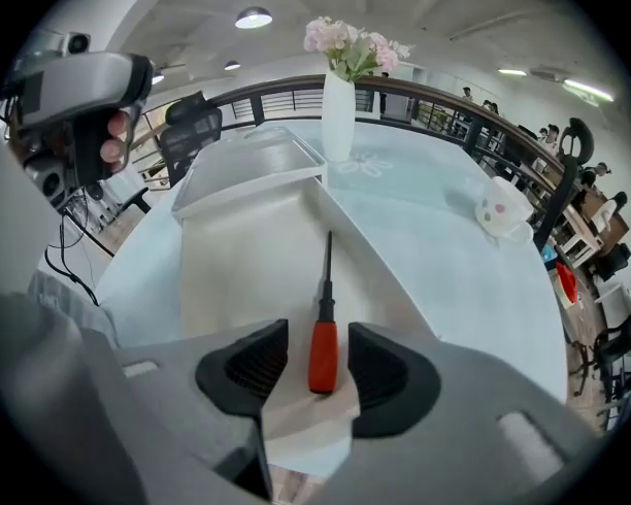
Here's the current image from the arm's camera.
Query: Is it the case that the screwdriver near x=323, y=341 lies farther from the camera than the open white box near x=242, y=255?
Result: No.
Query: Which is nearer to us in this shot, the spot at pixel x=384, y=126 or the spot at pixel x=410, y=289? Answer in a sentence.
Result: That would be the spot at pixel x=410, y=289.
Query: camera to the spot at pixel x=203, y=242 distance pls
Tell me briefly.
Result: Looks like 7.7 in.
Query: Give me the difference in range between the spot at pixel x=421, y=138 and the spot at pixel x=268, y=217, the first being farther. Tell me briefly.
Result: 11.4 in, approximately.
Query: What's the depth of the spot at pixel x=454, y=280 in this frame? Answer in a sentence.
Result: It's about 6.7 in away.
